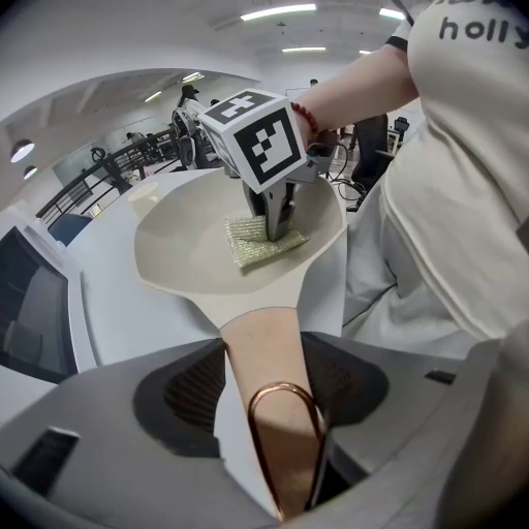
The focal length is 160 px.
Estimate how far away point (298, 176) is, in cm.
16.4
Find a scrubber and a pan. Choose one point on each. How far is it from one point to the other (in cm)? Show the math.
Scrubber: at (250, 248), depth ≈ 25.1 cm
Pan: at (181, 242), depth ≈ 28.0 cm
Gap in the image plane ≈ 13.5 cm
Depth gap = 28.0 - 25.1 = 2.9 cm
Distance = √(gap in the image plane² + depth gap²) = √(13.5² + 2.9²) = 13.8 cm
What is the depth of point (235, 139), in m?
0.101
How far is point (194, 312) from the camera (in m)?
0.213
